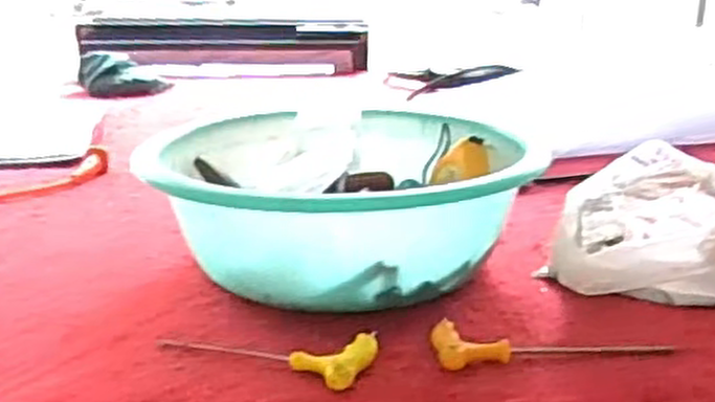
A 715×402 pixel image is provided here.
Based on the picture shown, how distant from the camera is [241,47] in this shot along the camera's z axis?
158.4 centimetres

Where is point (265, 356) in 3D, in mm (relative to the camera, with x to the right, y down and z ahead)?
(-59, 99, 533)

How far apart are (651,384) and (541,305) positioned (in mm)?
116

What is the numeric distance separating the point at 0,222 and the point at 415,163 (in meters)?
0.395

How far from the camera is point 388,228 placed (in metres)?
0.558

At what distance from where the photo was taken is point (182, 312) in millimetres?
601

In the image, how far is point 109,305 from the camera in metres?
0.618

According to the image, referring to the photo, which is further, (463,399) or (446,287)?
(446,287)

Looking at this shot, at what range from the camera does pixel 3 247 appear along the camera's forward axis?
0.734 meters

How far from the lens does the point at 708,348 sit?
0.525 m

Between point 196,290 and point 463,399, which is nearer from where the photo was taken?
point 463,399

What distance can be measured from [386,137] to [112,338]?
0.331m

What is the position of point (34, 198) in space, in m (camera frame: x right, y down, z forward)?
(-0.331, -0.003, 0.856)

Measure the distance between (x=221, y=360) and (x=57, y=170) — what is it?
1.629 feet

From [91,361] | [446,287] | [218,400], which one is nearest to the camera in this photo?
[218,400]

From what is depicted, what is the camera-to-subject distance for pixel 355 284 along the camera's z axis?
55.9 cm

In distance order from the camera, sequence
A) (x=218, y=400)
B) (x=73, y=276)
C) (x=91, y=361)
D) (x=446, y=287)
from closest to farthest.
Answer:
1. (x=218, y=400)
2. (x=91, y=361)
3. (x=446, y=287)
4. (x=73, y=276)

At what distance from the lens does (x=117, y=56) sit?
143.4cm

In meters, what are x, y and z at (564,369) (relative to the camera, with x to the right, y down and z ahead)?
(0.128, 0.103, 0.508)

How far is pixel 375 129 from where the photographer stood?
0.790 m

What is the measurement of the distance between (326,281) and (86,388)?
16.3cm

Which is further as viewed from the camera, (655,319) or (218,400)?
(655,319)

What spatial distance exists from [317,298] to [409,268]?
0.217 feet
